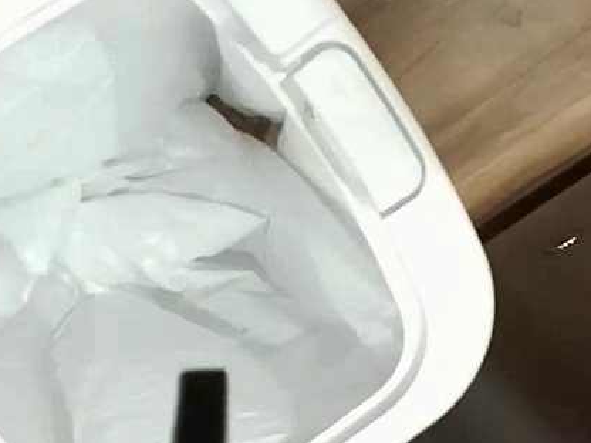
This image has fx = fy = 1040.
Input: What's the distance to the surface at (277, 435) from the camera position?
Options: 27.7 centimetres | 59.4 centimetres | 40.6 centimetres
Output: 59.4 centimetres
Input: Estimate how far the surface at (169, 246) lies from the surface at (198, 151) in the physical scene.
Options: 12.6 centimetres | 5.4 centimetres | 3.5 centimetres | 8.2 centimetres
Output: 8.2 centimetres
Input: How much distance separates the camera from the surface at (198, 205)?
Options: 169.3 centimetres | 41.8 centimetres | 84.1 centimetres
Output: 84.1 centimetres
